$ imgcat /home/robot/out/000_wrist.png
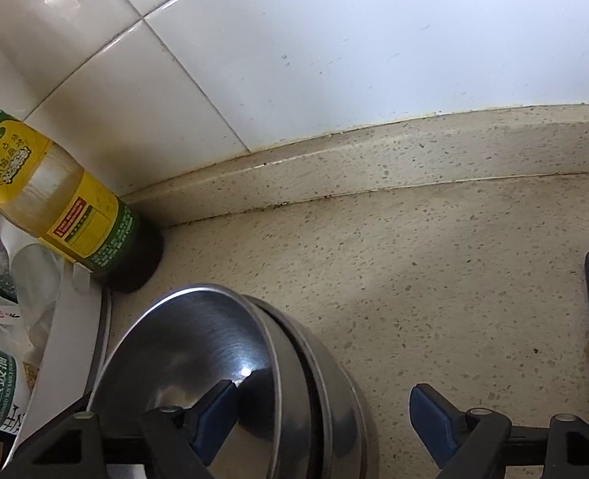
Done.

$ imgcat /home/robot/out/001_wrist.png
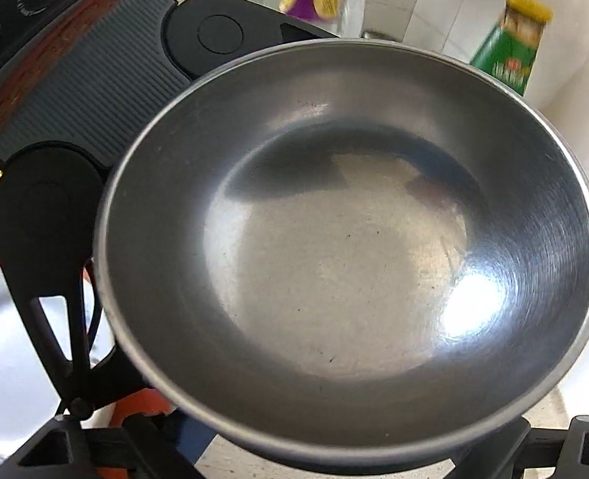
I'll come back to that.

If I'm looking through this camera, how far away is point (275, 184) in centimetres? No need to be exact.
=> 11 cm
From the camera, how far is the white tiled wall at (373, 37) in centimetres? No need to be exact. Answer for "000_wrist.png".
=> 18 cm
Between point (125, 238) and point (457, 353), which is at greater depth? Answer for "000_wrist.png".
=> Point (125, 238)
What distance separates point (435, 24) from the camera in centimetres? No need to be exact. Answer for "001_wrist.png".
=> 50 cm
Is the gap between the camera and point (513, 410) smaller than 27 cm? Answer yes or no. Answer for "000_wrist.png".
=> Yes
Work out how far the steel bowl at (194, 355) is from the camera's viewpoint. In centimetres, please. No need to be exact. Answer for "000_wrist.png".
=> 17 cm
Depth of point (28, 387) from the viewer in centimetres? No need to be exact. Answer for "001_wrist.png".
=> 23 cm
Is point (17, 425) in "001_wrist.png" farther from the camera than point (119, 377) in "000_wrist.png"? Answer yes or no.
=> Yes
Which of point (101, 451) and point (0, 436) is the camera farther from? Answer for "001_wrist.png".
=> Point (0, 436)
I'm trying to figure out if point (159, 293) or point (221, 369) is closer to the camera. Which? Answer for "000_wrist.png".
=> Point (221, 369)
